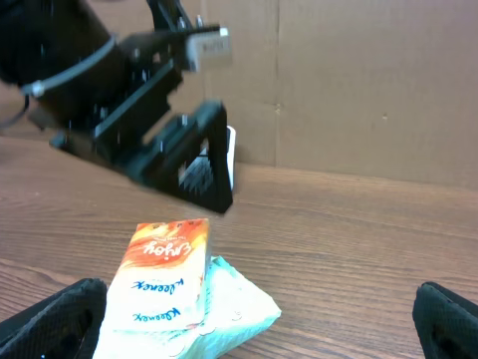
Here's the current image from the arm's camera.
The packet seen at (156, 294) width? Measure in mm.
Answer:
Approximately 51 millimetres
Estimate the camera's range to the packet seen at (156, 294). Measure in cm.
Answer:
Approximately 18 centimetres
